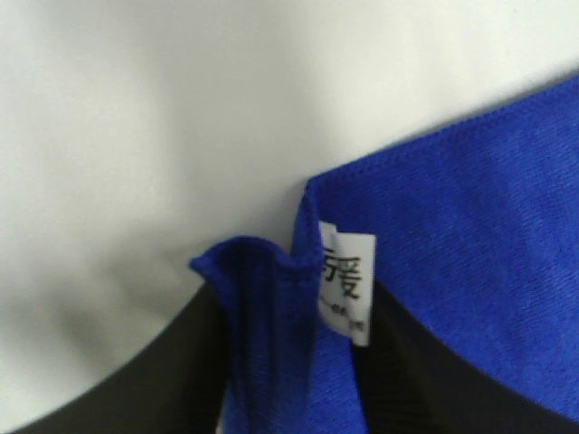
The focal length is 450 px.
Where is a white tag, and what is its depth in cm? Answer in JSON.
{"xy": [347, 284], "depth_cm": 10.0}
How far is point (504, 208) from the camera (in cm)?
12.8
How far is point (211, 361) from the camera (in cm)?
9.6
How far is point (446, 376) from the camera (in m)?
0.07
